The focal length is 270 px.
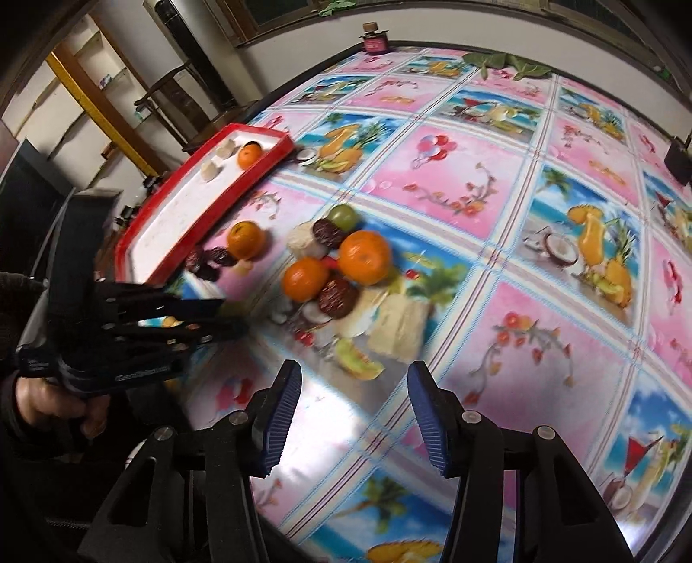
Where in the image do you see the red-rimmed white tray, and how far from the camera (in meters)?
[242,186], 0.268 meters

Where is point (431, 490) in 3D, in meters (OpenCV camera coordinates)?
(0.048, 0.118, 0.126)

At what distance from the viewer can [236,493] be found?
0.045 metres

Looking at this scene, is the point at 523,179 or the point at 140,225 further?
the point at 140,225

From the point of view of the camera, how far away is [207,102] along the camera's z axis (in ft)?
4.500

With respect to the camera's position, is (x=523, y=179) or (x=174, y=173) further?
(x=174, y=173)

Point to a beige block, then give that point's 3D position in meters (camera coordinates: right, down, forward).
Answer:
(399, 326), at (0.027, 0.016, 0.149)

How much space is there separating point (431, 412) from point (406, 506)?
0.328 feet

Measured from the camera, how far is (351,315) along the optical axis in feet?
0.621

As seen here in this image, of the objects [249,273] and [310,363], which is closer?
[310,363]

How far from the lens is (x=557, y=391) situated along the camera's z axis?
12.7 centimetres

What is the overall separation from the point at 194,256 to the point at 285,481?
0.230 m

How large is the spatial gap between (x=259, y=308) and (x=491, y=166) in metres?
0.250

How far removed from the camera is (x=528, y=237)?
173 mm

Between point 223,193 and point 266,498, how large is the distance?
0.966 feet

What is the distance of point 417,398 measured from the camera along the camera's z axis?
0.103m

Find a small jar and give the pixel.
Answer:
(375,39)

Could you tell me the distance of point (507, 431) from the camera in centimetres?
6.9

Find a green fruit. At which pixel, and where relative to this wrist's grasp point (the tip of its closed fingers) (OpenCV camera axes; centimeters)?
[343, 216], offset (-0.8, -10.1, 7.6)

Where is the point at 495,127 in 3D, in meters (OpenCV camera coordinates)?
(0.165, -0.196, 0.228)

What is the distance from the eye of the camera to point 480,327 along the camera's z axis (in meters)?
0.161

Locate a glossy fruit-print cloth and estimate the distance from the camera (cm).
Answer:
[497,182], 20.0 cm

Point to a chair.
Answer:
(172,100)
